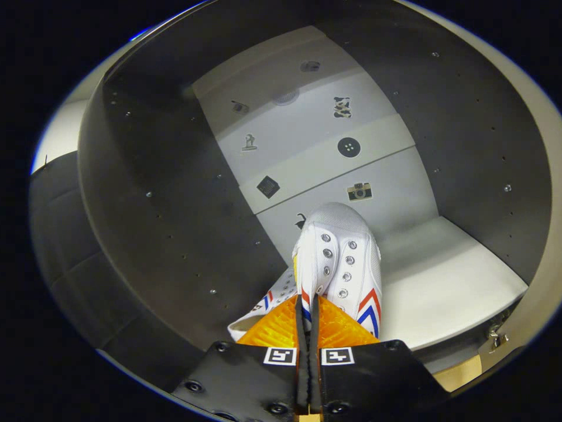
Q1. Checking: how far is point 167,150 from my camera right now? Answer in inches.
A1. 10.1

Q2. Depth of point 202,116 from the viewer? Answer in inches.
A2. 14.6

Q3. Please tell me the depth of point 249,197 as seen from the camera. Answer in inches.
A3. 15.0

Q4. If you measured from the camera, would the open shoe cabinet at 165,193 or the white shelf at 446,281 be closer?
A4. white shelf

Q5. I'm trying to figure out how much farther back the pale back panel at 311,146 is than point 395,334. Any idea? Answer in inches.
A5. 7.7

